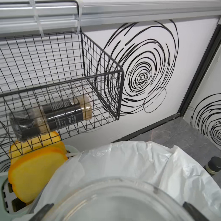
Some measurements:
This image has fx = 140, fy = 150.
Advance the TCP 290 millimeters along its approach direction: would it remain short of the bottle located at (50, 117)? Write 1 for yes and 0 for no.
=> 0
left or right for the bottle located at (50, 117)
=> left
